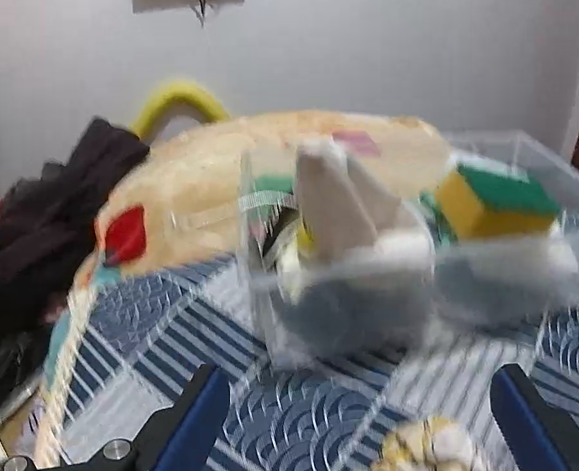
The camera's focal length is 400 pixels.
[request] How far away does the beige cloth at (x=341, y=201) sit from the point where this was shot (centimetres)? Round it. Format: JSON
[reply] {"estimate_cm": 17}
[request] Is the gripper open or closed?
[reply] It is open.
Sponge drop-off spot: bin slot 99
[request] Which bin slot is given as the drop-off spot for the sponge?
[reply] The sponge should go in bin slot 99.
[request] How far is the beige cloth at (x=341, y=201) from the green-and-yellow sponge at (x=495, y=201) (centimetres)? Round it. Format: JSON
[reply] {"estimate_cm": 9}
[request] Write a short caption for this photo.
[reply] A clear plastic bin with a sponge and a crumpled cloth sits on a navy and white patterned fabric.
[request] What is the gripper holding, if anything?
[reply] Nothing.
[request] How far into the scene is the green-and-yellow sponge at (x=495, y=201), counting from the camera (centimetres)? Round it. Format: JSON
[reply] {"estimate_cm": 19}
